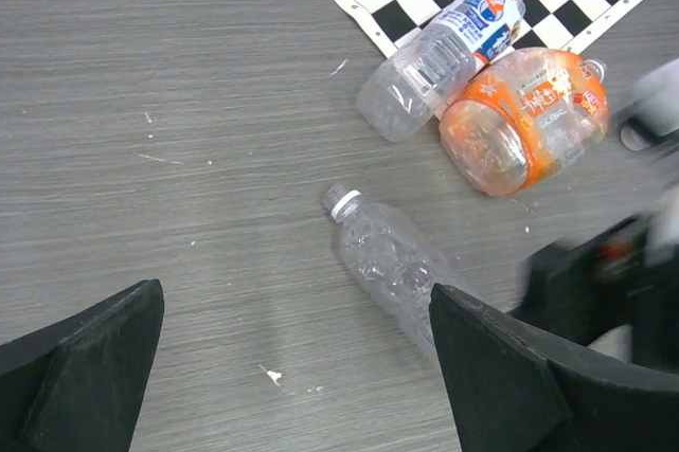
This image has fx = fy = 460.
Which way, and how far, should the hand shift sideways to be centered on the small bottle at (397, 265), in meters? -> 0.087 m to the right
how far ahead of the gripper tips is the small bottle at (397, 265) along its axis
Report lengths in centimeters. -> 15.7 cm
